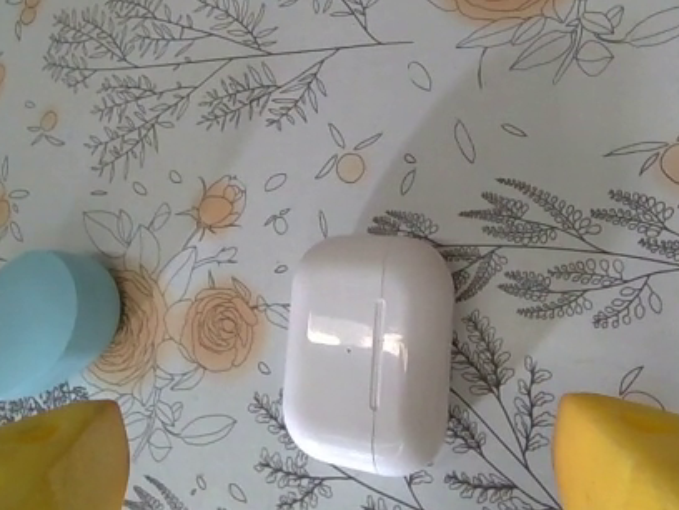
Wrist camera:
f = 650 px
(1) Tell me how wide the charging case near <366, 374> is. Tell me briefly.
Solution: Something like 0.042 metres.
